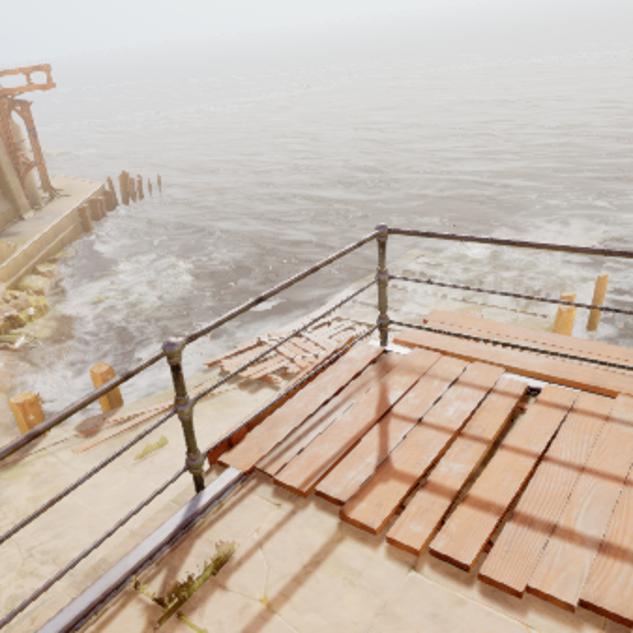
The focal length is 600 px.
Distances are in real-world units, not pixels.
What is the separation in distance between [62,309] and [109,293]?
2.09 metres

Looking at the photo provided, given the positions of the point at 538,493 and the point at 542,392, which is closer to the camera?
the point at 538,493

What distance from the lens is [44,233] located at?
84.6 feet

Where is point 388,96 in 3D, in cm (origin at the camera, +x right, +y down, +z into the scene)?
(843, -2705, 7663)

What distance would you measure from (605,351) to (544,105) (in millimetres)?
60669

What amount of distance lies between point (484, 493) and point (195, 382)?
1150 cm

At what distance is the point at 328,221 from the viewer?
3202 cm

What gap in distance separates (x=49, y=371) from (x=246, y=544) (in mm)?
16878

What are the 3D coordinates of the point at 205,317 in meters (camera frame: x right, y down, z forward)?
(-4.20, 0.05, 21.85)

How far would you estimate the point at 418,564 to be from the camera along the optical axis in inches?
114

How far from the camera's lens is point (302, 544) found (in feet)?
9.91

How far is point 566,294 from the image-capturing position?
15182mm

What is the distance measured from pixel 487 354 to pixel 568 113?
184 feet

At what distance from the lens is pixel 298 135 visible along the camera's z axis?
2250 inches

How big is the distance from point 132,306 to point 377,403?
65.4 feet

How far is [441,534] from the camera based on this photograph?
2982mm

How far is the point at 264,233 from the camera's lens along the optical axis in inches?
1227

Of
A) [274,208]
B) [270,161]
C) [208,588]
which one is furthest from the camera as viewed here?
[270,161]

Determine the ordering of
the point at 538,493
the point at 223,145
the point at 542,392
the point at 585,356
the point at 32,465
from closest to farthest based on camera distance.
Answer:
the point at 538,493 < the point at 542,392 < the point at 585,356 < the point at 32,465 < the point at 223,145

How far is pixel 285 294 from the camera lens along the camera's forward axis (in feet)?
77.7

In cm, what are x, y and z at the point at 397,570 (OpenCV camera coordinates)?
(37, 121, 286)

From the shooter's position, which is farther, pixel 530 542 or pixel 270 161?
pixel 270 161

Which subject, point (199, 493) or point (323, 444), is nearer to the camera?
point (199, 493)
